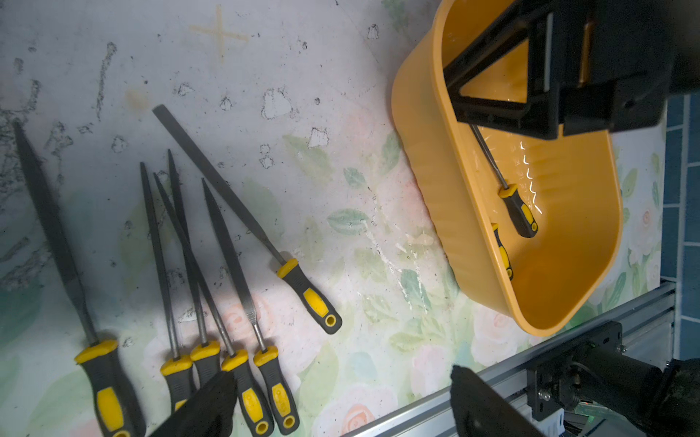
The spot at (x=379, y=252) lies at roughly 207 millimetres from the camera.
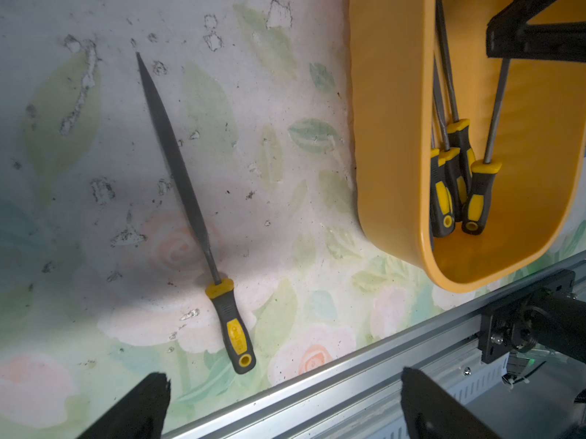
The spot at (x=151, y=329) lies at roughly 135 millimetres from the camera.
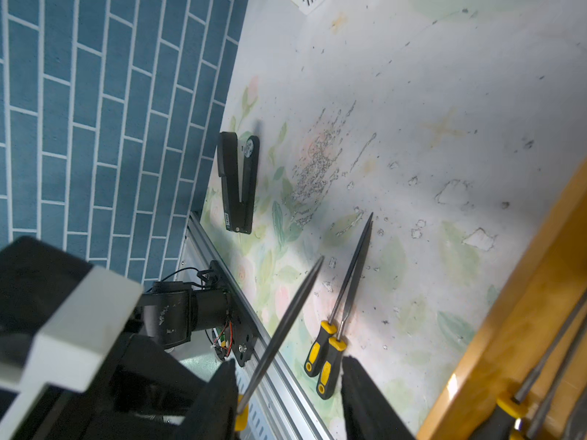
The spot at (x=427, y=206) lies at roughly 202 millimetres from the camera.
